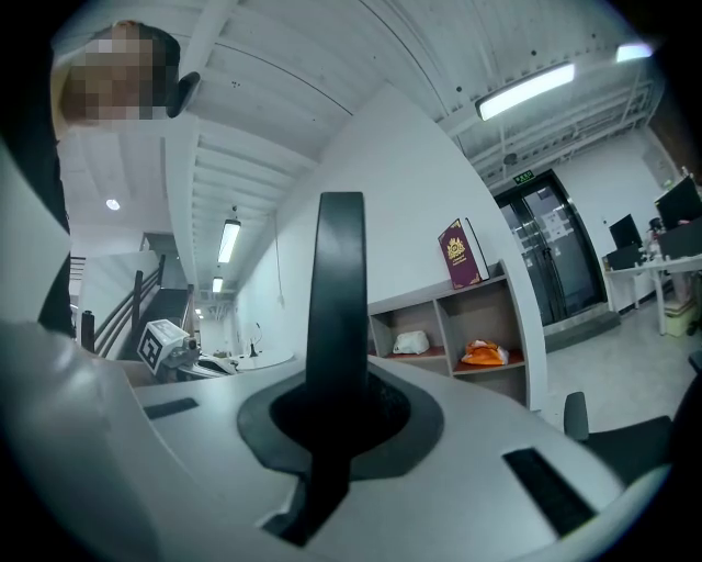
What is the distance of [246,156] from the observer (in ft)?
4.305

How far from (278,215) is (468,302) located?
2331 mm

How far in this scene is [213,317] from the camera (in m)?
4.336

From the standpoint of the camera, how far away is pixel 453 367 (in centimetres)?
49.3

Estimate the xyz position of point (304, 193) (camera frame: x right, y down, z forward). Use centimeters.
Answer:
(-46.3, -86.7, 160.7)

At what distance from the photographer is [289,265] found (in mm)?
1739

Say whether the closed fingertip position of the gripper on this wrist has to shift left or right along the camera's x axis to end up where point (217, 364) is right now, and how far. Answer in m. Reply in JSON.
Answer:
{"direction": "left", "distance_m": 0.243}

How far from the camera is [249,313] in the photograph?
3.021m

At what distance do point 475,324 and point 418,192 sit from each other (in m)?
0.658

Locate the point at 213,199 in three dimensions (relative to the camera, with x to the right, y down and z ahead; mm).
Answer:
(-1716, -974, 1639)

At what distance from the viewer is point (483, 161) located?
4.968ft

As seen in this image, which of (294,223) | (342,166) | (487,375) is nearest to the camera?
(487,375)

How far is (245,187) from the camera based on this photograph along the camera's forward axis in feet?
5.462

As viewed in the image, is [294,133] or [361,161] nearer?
[361,161]

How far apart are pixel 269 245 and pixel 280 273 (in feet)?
2.199

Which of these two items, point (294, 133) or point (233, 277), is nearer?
point (294, 133)

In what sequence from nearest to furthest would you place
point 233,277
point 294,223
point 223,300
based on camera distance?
point 294,223, point 233,277, point 223,300

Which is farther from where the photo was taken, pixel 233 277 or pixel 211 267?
pixel 233 277

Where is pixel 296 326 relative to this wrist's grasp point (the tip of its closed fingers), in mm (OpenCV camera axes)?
(-503, 450, 1445)

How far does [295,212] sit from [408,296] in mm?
1524

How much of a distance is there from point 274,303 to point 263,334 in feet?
2.431

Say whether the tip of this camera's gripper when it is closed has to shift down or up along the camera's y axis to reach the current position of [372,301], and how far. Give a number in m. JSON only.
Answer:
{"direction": "down", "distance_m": 0.092}

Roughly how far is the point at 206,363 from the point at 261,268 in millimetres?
2545

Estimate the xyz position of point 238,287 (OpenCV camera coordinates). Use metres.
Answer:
(-3.006, 0.311, 4.032)

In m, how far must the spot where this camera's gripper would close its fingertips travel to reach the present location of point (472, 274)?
0.548

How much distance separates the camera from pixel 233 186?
5.193 feet

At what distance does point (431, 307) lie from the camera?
67.8 cm
